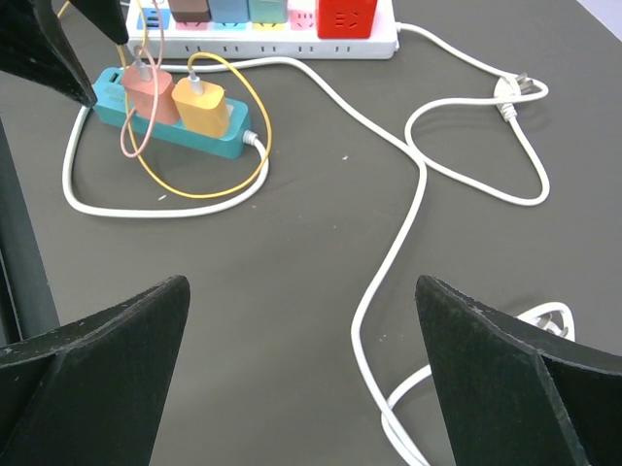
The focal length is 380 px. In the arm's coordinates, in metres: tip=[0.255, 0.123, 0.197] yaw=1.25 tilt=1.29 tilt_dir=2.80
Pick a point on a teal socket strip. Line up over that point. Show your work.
Teal socket strip: pixel (109, 89)
Spot straight below the gripper: (290, 349)
Gap right in the picture ≈ -0.188 m
Gap up in the picture ≈ 0.244 m
Picture right, in the arm's axes = (cos(yaw), sin(yaw)) = (cos(1.25), sin(1.25)) = (0.315, 0.949)
Picture up, in the arm's axes = (-sin(yaw), cos(yaw)) = (-0.949, 0.315)
Move = gap right × picture right + gap up × picture up = -0.188 × (0.315, 0.949) + 0.244 × (-0.949, 0.315) = (-0.291, -0.102) m
New position = tip + move = (0.255, 0.123) + (-0.291, -0.102) = (-0.036, 0.021) m
Length of the move = √((-0.291)² + (-0.102)²) = 0.308 m
Already lined up (within 0.02 m)? 0.308 ≥ 0.02, so no
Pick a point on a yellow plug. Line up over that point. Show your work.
Yellow plug: pixel (199, 99)
Spot straight below the gripper: (290, 349)
Gap right in the picture ≈ -0.084 m
Gap up in the picture ≈ 0.196 m
Picture right, in the arm's axes = (cos(yaw), sin(yaw)) = (cos(1.25), sin(1.25)) = (0.315, 0.949)
Picture up, in the arm's axes = (-sin(yaw), cos(yaw)) = (-0.949, 0.315)
Move = gap right × picture right + gap up × picture up = -0.084 × (0.315, 0.949) + 0.196 × (-0.949, 0.315) = (-0.212, -0.018) m
New position = tip + move = (0.255, 0.123) + (-0.212, -0.018) = (0.043, 0.105) m
Length of the move = √((-0.212)² + (-0.018)²) = 0.213 m
Already lined up (within 0.02 m)? 0.213 ≥ 0.02, so no
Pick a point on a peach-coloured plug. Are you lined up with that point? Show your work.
Peach-coloured plug: pixel (139, 89)
Spot straight below the gripper: (290, 349)
Gap right in the picture ≈ -0.138 m
Gap up in the picture ≈ 0.207 m
Picture right, in the arm's axes = (cos(yaw), sin(yaw)) = (cos(1.25), sin(1.25)) = (0.315, 0.949)
Picture up, in the arm's axes = (-sin(yaw), cos(yaw)) = (-0.949, 0.315)
Move = gap right × picture right + gap up × picture up = -0.138 × (0.315, 0.949) + 0.207 × (-0.949, 0.315) = (-0.240, -0.066) m
New position = tip + move = (0.255, 0.123) + (-0.240, -0.066) = (0.015, 0.057) m
Length of the move = √((-0.240)² + (-0.066)²) = 0.249 m
Lined up (within 0.02 m)? 0.249 ≥ 0.02, so no
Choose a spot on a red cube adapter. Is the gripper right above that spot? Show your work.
Red cube adapter: pixel (342, 18)
Spot straight below the gripper: (290, 349)
Gap right in the picture ≈ 0.045 m
Gap up in the picture ≈ 0.325 m
Picture right, in the arm's axes = (cos(yaw), sin(yaw)) = (cos(1.25), sin(1.25)) = (0.315, 0.949)
Picture up, in the arm's axes = (-sin(yaw), cos(yaw)) = (-0.949, 0.315)
Move = gap right × picture right + gap up × picture up = 0.045 × (0.315, 0.949) + 0.325 × (-0.949, 0.315) = (-0.294, 0.145) m
New position = tip + move = (0.255, 0.123) + (-0.294, 0.145) = (-0.039, 0.268) m
Length of the move = √((-0.294)² + 0.145²) = 0.328 m
Lined up (within 0.02 m)? 0.328 ≥ 0.02, so no
